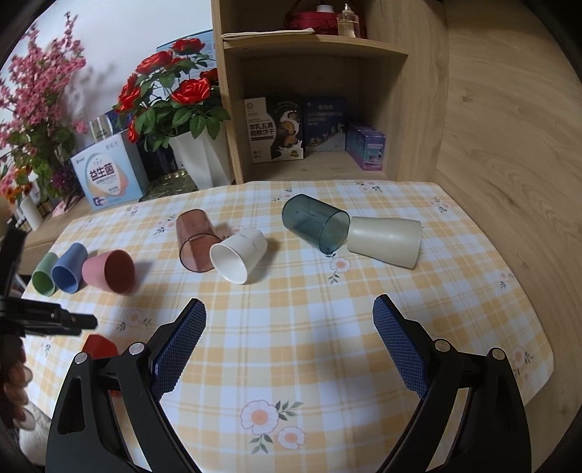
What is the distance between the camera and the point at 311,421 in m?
0.169

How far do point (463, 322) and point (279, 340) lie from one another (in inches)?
9.96

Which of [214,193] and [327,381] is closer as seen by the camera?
[327,381]

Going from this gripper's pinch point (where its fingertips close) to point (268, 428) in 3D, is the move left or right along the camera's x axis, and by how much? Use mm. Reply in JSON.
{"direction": "left", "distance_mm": 19}

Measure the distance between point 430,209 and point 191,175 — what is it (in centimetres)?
59.3

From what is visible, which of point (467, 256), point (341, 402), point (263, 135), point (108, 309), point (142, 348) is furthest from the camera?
point (263, 135)

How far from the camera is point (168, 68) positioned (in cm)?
30.5

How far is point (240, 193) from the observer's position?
506 millimetres

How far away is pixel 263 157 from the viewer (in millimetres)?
693

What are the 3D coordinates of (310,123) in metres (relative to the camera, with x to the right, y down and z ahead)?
(0.078, -0.403, 0.686)

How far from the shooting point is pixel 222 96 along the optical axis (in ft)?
1.265

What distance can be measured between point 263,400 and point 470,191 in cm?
57.2

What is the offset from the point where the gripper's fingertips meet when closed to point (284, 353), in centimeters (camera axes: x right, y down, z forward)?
(-0.4, 8.7, 10.1)

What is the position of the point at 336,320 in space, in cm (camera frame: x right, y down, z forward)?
(5.9, 9.4, 25.7)

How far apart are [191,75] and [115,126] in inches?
14.56

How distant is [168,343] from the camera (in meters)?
0.073

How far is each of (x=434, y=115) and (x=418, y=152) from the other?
11.7 cm

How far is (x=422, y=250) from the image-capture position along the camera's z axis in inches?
13.22

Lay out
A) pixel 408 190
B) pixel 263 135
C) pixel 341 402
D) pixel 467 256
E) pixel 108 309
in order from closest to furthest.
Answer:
1. pixel 341 402
2. pixel 108 309
3. pixel 467 256
4. pixel 408 190
5. pixel 263 135

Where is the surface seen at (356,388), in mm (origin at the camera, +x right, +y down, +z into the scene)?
(72, 152, 191)

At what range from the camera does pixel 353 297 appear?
27.9 centimetres

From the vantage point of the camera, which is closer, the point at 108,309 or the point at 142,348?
the point at 142,348

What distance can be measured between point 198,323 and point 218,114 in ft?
1.421

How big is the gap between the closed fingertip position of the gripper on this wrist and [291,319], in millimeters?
146

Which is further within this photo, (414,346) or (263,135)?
(263,135)

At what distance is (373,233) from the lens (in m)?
0.299

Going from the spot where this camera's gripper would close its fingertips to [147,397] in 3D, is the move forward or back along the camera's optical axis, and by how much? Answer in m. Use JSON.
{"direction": "back", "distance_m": 0.084}
